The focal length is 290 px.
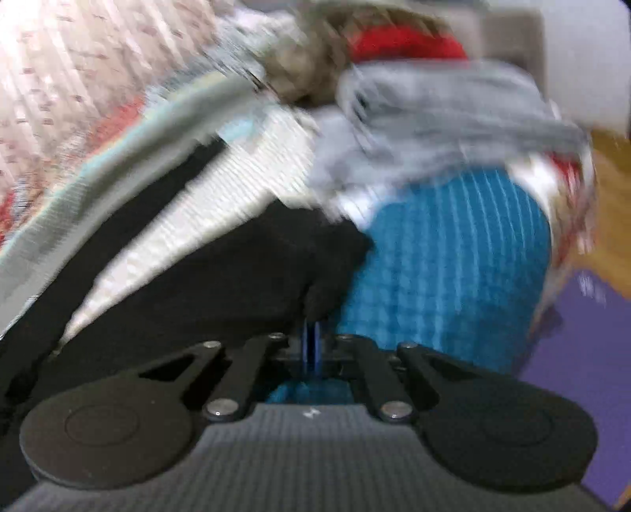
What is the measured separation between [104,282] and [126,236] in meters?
0.09

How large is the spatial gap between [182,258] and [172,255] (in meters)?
0.03

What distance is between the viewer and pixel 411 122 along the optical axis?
0.22 metres

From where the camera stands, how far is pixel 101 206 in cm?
54.4

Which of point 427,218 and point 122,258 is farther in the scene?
point 122,258

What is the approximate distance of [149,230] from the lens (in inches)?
14.86

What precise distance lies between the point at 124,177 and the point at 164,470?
70.8cm

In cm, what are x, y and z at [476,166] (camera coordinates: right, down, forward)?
(13.8, -7.7, 21.3)

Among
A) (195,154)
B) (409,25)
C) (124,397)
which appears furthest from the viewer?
(195,154)

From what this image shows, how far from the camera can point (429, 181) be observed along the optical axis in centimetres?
22.0

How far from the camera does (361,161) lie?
24.9 cm

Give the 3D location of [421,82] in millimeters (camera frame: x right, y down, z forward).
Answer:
(91, -148, 206)

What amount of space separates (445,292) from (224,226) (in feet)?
0.75

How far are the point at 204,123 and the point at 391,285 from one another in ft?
2.05

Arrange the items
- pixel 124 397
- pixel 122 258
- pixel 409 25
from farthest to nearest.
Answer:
pixel 122 258, pixel 409 25, pixel 124 397

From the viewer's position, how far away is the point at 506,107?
7.66 inches

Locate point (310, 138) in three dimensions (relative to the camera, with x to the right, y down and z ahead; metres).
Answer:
(-0.003, -0.162, 0.379)

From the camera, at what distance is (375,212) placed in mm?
215

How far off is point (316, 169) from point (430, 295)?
0.18 metres

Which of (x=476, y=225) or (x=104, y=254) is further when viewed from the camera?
(x=104, y=254)

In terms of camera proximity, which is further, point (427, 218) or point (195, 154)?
point (195, 154)

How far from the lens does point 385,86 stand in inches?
8.41

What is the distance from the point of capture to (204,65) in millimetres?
918
